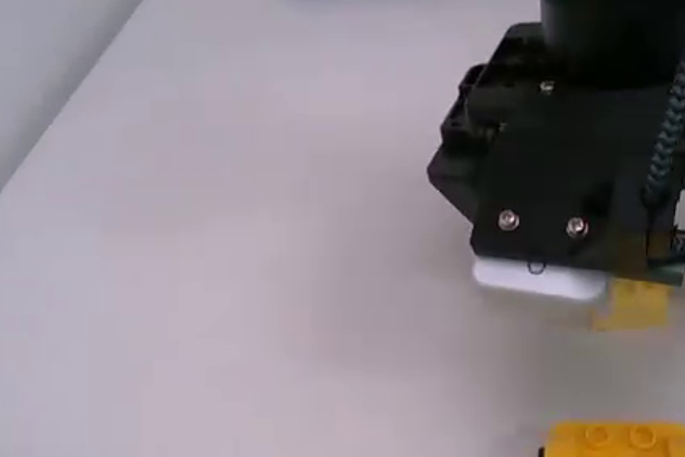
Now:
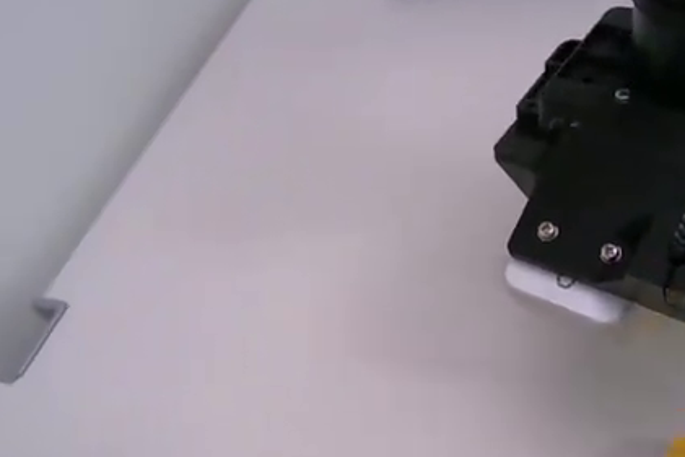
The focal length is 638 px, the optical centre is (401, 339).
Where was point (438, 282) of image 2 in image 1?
[332, 279]
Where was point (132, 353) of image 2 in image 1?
[15, 361]
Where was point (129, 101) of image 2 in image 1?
[12, 98]
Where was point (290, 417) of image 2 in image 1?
[182, 420]
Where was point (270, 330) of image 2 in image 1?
[162, 333]
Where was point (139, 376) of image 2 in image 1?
[22, 385]
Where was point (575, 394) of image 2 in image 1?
[464, 385]
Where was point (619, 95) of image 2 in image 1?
moved
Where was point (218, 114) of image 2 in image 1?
[111, 112]
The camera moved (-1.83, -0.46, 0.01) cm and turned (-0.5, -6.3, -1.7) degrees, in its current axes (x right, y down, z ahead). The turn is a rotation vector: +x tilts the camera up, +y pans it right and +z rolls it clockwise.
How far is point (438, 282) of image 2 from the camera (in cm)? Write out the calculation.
In image 1: (332, 279)
Lens distortion: small
Corrected for the turn = (332, 279) rotated by (0.5, 6.3, 1.7) degrees = (404, 273)
Parallax in x = 404 - 438 = -34 px
Pixels from centre = 404 - 401 = 3 px
Depth = (focal length * move right - pixels from centre * move ahead) / parallax = (638 * (-1.83) - 3 * 0.01) / (-34) = (-1167.54 - 0.03) / (-34) = -1167.57 / (-34) = 34.3 cm
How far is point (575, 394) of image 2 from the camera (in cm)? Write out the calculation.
In image 1: (464, 385)
Lens distortion: small
Corrected for the turn = (464, 385) rotated by (0.5, 6.3, 1.7) degrees = (534, 383)
Parallax in x = 534 - 575 = -41 px
Pixels from centre = 534 - 401 = 133 px
Depth = (focal length * move right - pixels from centre * move ahead) / parallax = (638 * (-1.83) - 133 * 0.01) / (-41) = (-1167.54 - 1.33) / (-41) = -1168.87 / (-41) = 28.5 cm
